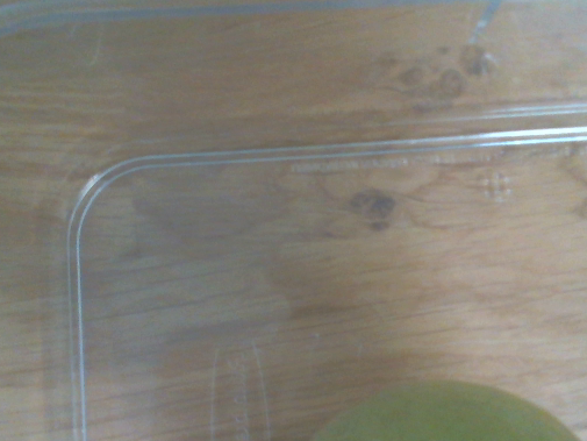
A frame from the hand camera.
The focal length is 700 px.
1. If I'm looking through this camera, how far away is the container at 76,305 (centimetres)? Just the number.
19.8
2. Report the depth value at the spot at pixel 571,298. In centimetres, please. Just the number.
20.6
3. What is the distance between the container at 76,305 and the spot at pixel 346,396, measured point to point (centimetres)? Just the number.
8.1
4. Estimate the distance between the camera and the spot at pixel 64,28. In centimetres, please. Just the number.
20.2
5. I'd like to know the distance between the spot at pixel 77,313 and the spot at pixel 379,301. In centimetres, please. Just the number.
8.6
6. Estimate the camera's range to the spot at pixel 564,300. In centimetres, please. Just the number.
20.6
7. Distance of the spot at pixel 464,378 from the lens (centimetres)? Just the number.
20.4
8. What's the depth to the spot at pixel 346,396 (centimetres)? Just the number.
20.2
